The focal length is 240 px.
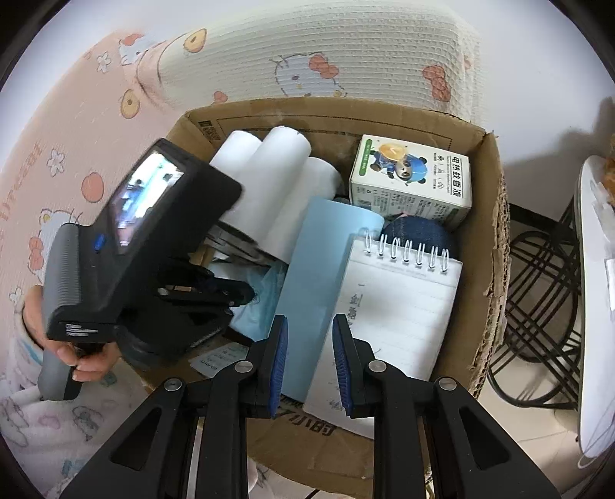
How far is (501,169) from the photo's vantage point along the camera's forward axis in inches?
4.30

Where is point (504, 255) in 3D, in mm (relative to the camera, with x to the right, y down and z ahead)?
(108, -2, 98)

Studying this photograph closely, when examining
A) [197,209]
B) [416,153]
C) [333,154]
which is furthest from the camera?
[333,154]

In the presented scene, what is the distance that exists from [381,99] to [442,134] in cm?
20.3

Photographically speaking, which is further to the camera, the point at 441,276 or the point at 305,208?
the point at 305,208

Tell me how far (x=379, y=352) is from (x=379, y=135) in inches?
6.44

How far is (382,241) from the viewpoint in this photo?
0.151m

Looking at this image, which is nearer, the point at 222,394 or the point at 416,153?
the point at 222,394

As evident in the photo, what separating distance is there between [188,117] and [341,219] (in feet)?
0.646

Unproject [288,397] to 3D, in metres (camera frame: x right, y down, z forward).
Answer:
(-0.016, 0.105, 0.158)

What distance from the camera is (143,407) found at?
50mm

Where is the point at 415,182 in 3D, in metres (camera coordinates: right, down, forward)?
(0.071, -0.051, 0.141)

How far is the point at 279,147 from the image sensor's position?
175mm

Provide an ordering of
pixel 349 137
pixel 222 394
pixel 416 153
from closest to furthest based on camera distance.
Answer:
pixel 222 394, pixel 416 153, pixel 349 137

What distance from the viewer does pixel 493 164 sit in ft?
0.389

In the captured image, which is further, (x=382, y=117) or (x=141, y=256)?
(x=382, y=117)

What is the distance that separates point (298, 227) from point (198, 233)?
108 mm

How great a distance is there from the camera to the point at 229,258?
26.5 cm

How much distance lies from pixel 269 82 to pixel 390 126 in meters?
0.263

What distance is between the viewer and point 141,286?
0.074m

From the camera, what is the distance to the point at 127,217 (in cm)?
8.5

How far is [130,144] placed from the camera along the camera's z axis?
376mm

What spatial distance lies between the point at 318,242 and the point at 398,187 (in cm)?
6.9
